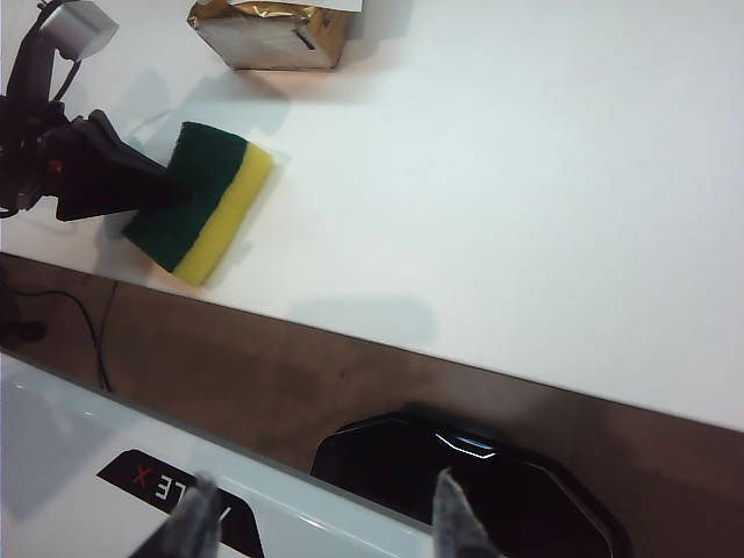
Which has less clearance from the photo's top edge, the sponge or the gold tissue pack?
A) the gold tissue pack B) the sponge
A

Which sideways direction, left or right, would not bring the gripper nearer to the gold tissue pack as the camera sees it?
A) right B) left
A

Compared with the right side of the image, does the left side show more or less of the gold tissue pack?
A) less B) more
B

